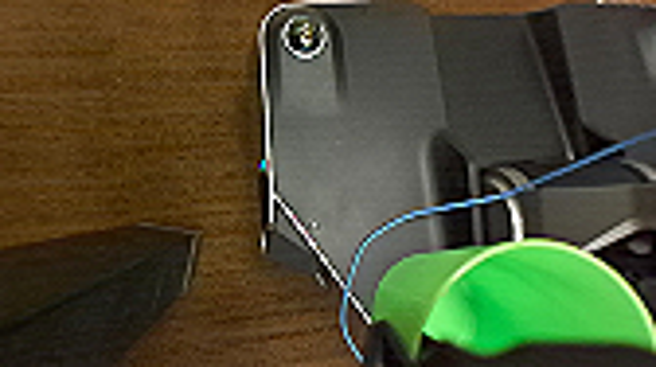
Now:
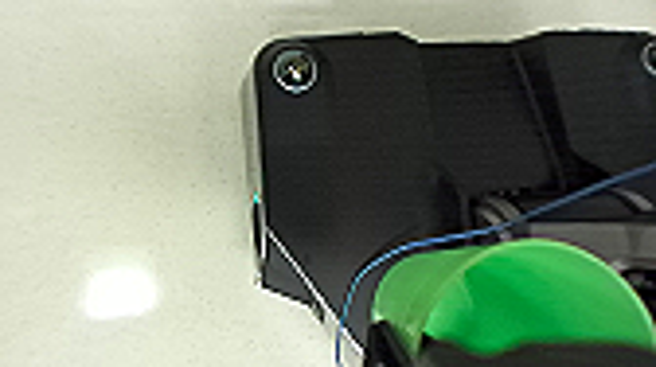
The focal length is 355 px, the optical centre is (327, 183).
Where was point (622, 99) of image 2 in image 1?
[636, 72]
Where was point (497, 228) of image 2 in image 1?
[506, 193]
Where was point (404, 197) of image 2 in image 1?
[411, 165]
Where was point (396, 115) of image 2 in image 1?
[405, 83]
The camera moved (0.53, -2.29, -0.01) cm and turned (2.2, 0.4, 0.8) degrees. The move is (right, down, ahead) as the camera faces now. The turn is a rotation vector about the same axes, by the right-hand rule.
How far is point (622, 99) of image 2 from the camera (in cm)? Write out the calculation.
In image 1: (636, 72)
Lens distortion: small
Without the rotation = (636, 72) rotated by (-2.2, -0.4, -0.8) degrees = (627, 83)
Disparity in y = 83 - 99 = -16 px
Pixels from centre = 83 - 183 = -100 px
Depth = (focal length * move down - pixels from centre * move ahead) / disparity = (355 * (-2.29) - (-100) * (-0.01)) / (-16) = (-812.95 - 1) / (-16) = -813.95 / (-16) = 50.9 cm
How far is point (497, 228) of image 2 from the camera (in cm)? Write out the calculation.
In image 1: (506, 193)
Lens distortion: small
Without the rotation = (506, 193) rotated by (-2.2, -0.4, -0.8) degrees = (503, 204)
Disparity in y = 204 - 228 = -24 px
Pixels from centre = 204 - 183 = 21 px
Depth = (focal length * move down - pixels from centre * move ahead) / disparity = (355 * (-2.29) - 21 * (-0.01)) / (-24) = (-812.95 - (-0.21)) / (-24) = -812.74 / (-24) = 33.9 cm
